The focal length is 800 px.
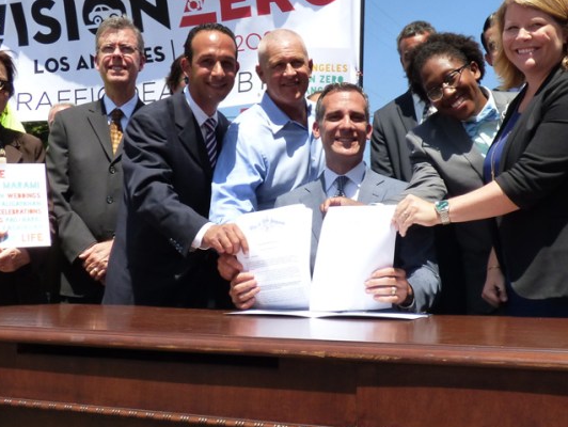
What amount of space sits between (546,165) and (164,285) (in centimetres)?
160

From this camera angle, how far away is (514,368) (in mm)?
1476

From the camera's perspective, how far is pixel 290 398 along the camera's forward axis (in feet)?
5.50

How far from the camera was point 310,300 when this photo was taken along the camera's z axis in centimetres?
251

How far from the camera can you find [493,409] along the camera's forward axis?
4.91 ft

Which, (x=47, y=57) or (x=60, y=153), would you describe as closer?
(x=60, y=153)

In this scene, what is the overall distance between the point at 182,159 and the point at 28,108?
11.9 feet

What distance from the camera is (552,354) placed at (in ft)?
4.82

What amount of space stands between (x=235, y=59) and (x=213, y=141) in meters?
0.38

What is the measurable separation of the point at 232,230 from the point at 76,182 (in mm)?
1336

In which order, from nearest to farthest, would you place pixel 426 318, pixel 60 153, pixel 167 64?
pixel 426 318
pixel 60 153
pixel 167 64

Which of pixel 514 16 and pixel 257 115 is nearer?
pixel 514 16

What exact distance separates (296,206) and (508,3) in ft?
3.15

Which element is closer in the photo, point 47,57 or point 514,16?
point 514,16

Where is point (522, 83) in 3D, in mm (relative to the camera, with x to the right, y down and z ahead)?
(850, -462, 2847)

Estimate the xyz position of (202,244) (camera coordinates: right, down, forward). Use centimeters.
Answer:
(-29, 11, 285)

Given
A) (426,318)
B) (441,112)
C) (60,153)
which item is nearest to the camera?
(426,318)

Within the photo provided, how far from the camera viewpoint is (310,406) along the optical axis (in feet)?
5.44

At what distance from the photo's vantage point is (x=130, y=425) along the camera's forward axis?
1.92m

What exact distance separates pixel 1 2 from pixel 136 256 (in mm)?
4165

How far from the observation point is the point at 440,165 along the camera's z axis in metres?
2.94

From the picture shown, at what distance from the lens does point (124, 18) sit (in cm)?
412

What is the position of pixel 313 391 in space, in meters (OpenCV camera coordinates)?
(0.06, 0.36, 1.66)
